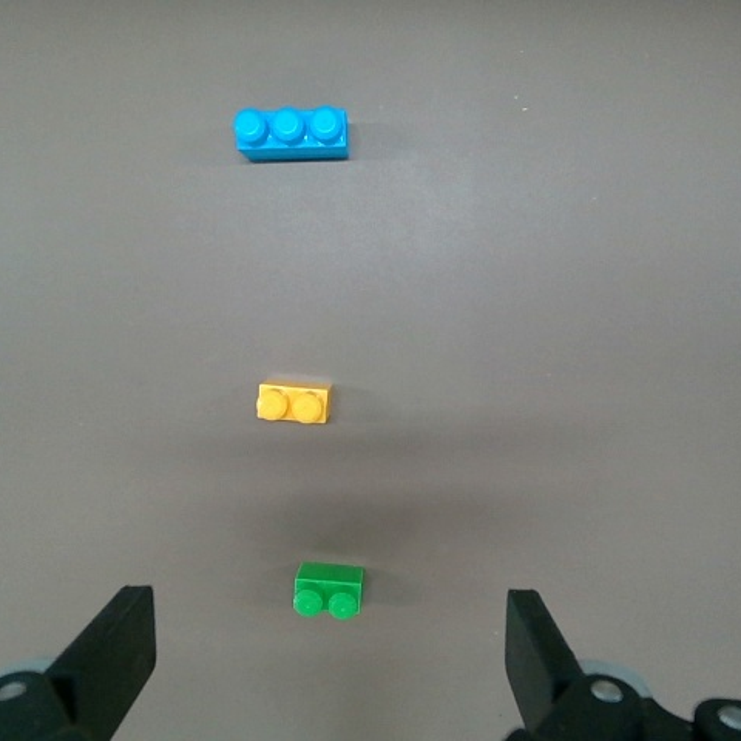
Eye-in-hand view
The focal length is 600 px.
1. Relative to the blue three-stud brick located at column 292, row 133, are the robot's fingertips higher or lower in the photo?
In the photo, the robot's fingertips appear lower than the blue three-stud brick located at column 292, row 133.
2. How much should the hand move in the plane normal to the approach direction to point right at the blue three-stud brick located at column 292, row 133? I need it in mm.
Move the gripper 56 millimeters left and 238 millimeters up.
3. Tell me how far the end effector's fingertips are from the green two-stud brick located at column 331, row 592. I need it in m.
About 0.420 meters.
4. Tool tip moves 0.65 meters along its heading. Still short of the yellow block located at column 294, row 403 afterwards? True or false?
False
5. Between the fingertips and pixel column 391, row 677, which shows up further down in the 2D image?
Pixel column 391, row 677 is further down in the 2D image.
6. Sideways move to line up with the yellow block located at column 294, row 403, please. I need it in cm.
Estimate: 5.8 centimeters left.
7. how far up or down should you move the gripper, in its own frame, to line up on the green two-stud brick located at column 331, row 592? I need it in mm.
In gripper coordinates, the vertical correction needed to align with the green two-stud brick located at column 331, row 592 is 173 millimeters down.
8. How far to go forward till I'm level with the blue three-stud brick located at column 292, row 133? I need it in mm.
Around 362 millimeters to go.
